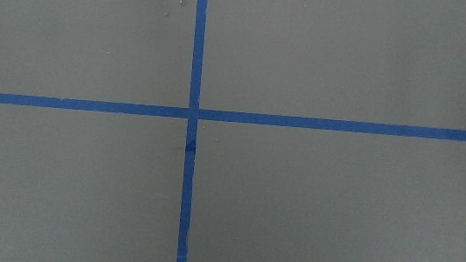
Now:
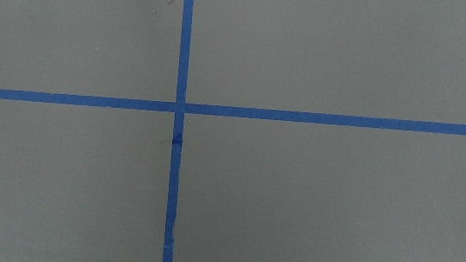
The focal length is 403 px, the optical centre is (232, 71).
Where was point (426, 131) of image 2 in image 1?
[451, 138]
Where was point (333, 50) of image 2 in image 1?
[353, 54]
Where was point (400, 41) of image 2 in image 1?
[424, 44]
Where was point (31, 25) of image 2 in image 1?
[40, 28]
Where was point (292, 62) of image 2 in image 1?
[310, 66]
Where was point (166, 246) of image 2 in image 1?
[179, 256]
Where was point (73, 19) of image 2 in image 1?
[83, 22]
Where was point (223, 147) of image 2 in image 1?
[238, 155]
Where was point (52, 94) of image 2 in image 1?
[62, 99]
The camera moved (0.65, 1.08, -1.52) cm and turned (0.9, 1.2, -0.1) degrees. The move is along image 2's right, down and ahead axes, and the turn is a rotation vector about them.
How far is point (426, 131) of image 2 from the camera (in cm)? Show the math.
Same point in image 1: (451, 138)
Lens distortion: small
With the camera's turn undone = (451, 138) rotated by (-0.9, -1.2, 0.1) degrees = (441, 144)
Disparity in x = 441 − 426 = 15 px
Pixels from centre = 441 − 232 = 209 px
Depth = (focal length × move right − pixels from centre × move ahead) ÷ disparity = (403 × 0.65 − 209 × (-1.52)) ÷ 15 = (261.95 − (-317.68)) ÷ 15 = 579.63 ÷ 15 = 38.6 cm
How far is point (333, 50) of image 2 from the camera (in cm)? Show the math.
Same point in image 1: (353, 54)
Lens distortion: small
With the camera's turn undone = (353, 54) rotated by (-0.9, -1.2, 0.1) degrees = (344, 61)
Disparity in x = 344 − 333 = 11 px
Pixels from centre = 344 − 232 = 112 px
Depth = (focal length × move right − pixels from centre × move ahead) ÷ disparity = (403 × 0.65 − 112 × (-1.52)) ÷ 11 = (261.95 − (-170.24)) ÷ 11 = 432.19 ÷ 11 = 39.3 cm
